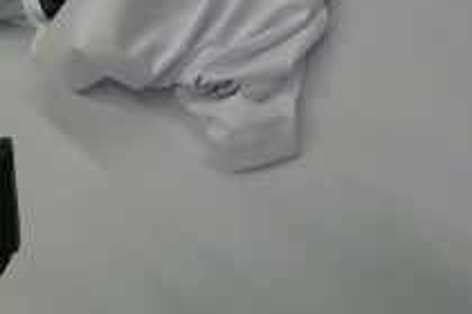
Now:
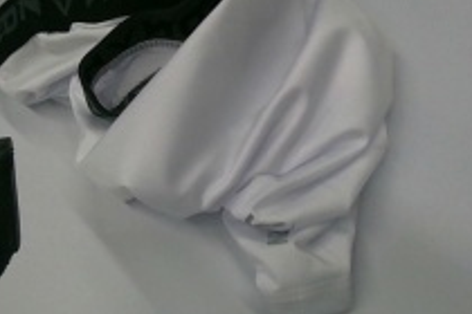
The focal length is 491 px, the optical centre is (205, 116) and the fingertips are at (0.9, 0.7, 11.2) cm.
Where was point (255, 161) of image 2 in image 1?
[202, 34]
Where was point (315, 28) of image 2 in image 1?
out of view
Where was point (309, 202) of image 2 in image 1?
[254, 64]
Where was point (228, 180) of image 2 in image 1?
[176, 50]
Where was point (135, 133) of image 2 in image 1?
[87, 3]
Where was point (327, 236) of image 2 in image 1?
[273, 95]
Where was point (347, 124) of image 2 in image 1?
out of view
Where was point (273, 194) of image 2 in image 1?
[220, 58]
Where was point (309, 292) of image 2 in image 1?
[256, 136]
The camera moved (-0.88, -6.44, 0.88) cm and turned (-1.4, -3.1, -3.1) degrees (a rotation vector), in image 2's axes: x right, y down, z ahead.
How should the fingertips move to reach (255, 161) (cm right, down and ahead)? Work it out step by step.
Same point in image 1: (202, 34)
Lens distortion: small
Corrected for the turn = (202, 34) rotated by (1.4, 3.1, 3.1) degrees = (233, 22)
Disparity in y = 22 - 161 = -139 px
Pixels from centre = 22 - 116 = -94 px
Depth = (focal length * move down - pixels from centre * move ahead) / disparity = (491 * (-6.44) - (-94) * 0.88) / (-139) = (-3162.04 - (-82.72)) / (-139) = -3079.32 / (-139) = 22.2 cm
Right of the camera = (x - centre x) * depth / focal length = (255 - 205) * 22.2 / 491 = 2.3 cm
Down from the camera = (y - centre y) * depth / focal length = (161 - 116) * 22.2 / 491 = 2.0 cm
Offset = (right, down, depth) - fingertips = (2.3, 2.0, 22.2) - (0.9, 0.7, 11.2) = (1.4, 1.3, 11.0) cm
Between the fingers? no
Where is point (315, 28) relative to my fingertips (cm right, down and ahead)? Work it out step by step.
Same point in image 1: out of view, so can't triangulate
Depth ≈ 25.5 cm
Right of the camera = (x - centre x) * depth / focal length = (315 - 205) * 25.5 / 491 = 5.7 cm
Down from the camera = (y - centre y) * depth / focal length = (28 - 116) * 25.5 / 491 = -4.6 cm
Offset = (right, down, depth) - fingertips = (5.7, -4.6, 25.5) - (0.9, 0.7, 11.2) = (4.8, -5.3, 14.3) cm
Between the fingers? no
